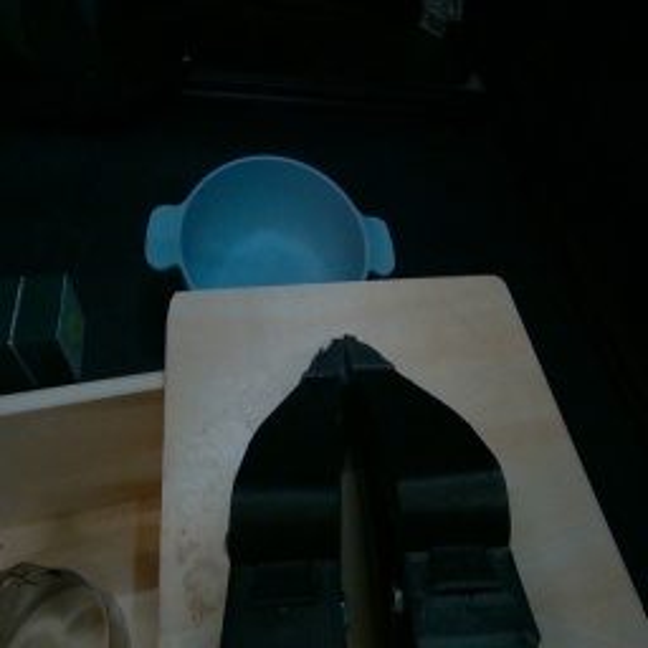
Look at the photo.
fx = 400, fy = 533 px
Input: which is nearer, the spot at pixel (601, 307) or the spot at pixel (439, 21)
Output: The spot at pixel (601, 307)
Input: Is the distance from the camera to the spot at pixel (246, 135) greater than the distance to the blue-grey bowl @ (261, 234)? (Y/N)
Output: Y
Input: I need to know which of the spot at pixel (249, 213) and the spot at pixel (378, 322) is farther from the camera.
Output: The spot at pixel (249, 213)
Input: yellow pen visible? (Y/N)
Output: N
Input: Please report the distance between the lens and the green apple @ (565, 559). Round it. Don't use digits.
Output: Can't see any green apple
